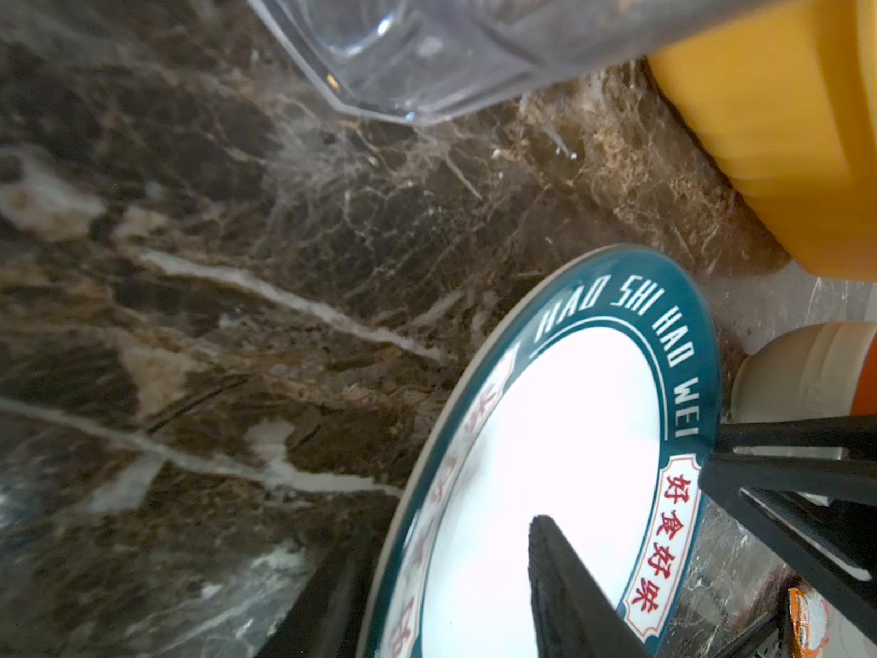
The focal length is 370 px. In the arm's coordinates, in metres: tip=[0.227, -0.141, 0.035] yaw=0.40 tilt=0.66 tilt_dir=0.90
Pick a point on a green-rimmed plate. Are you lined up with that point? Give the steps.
Green-rimmed plate: at (575, 430)
Where the gripper would land, going straight down: (425, 521)
Error right in the image ~ 0.077 m
Error up in the image ~ 0.002 m
Image right, in the arm's axes = (cos(yaw), sin(yaw)) = (cos(0.40), sin(0.40)) = (0.921, 0.389)
Image up, in the arm's axes = (-sin(yaw), cos(yaw)) = (-0.389, 0.921)
Move = error right * image right + error up * image up = 0.077 * (0.921, 0.389) + 0.002 * (-0.389, 0.921) = (0.070, 0.032) m
Target = tip + move = (0.227, -0.141) + (0.070, 0.032) = (0.297, -0.109) m
Distance to move = sqrt(0.070**2 + 0.032**2) = 0.077 m
Lined up (within 0.02 m)? 0.077 >= 0.02, so no
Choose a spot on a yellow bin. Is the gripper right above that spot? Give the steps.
Yellow bin: at (831, 126)
Where the gripper would land, going straight down: (425, 521)
Error right in the image ~ 0.152 m
Error up in the image ~ 0.112 m
Image right, in the arm's axes = (cos(yaw), sin(yaw)) = (cos(0.40), sin(0.40)) = (0.921, 0.389)
Image up, in the arm's axes = (-sin(yaw), cos(yaw)) = (-0.389, 0.921)
Move = error right * image right + error up * image up = 0.152 * (0.921, 0.389) + 0.112 * (-0.389, 0.921) = (0.096, 0.162) m
Target = tip + move = (0.227, -0.141) + (0.096, 0.162) = (0.323, 0.021) m
Distance to move = sqrt(0.096**2 + 0.162**2) = 0.188 m
Lined up (within 0.02 m)? 0.188 >= 0.02, so no
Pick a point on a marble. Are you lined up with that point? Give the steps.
Marble: at (228, 272)
Where the gripper would land, going straight down: (425, 521)
Error right in the image ~ -0.040 m
Error up in the image ~ 0.064 m
Image right, in the arm's axes = (cos(yaw), sin(yaw)) = (cos(0.40), sin(0.40)) = (0.921, 0.389)
Image up, in the arm's axes = (-sin(yaw), cos(yaw)) = (-0.389, 0.921)
Move = error right * image right + error up * image up = -0.040 * (0.921, 0.389) + 0.064 * (-0.389, 0.921) = (-0.062, 0.043) m
Target = tip + move = (0.227, -0.141) + (-0.062, 0.043) = (0.165, -0.098) m
Distance to move = sqrt((-0.062)**2 + 0.043**2) = 0.075 m
Lined up (within 0.02 m)? 0.075 >= 0.02, so no
